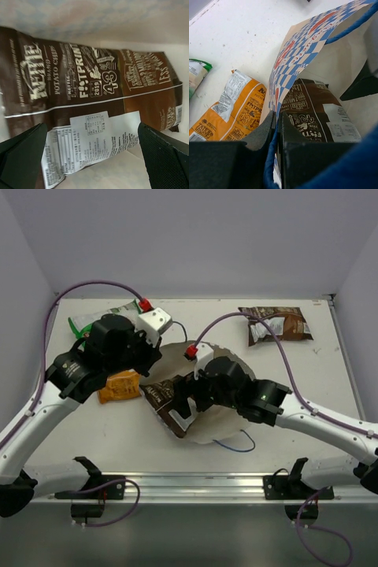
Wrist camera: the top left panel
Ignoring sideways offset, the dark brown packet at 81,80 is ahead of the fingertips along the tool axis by 6 cm.
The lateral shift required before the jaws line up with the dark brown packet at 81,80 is 1 cm left.
